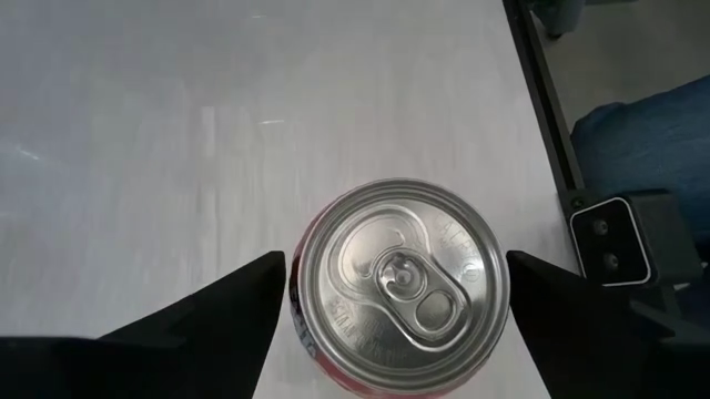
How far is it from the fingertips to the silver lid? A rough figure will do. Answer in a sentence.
The straight-line distance between the gripper tips and the silver lid is 19 mm.
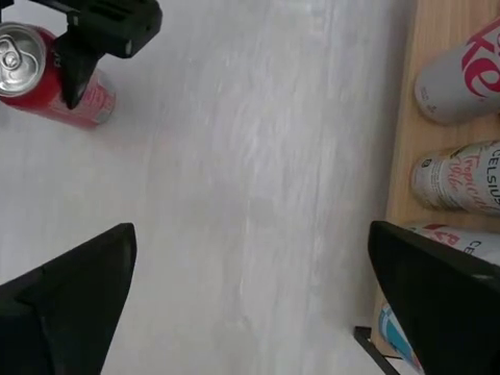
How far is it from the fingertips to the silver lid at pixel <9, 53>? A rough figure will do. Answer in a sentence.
The straight-line distance between the gripper tips and the silver lid at pixel <9, 53> is 227 mm.
